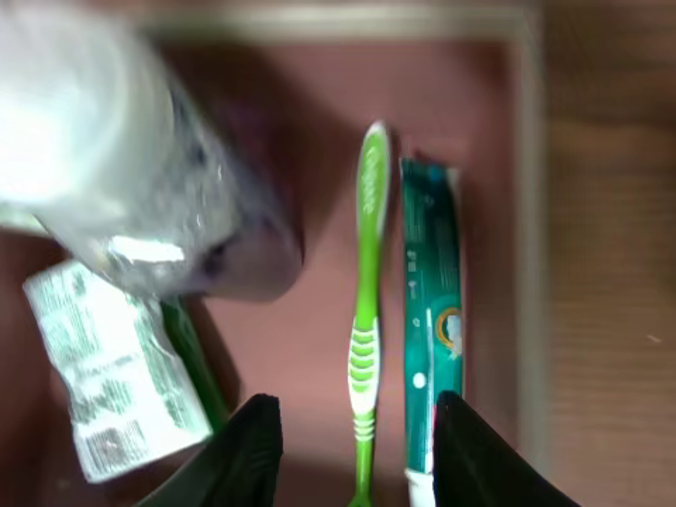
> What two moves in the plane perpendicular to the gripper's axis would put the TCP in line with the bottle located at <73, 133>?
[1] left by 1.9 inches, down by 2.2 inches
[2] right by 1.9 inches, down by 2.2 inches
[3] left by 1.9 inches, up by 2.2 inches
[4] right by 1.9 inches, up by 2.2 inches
[3]
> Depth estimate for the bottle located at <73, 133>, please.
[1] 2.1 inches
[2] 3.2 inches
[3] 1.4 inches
[2]
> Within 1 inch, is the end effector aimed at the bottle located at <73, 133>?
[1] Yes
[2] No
[2]
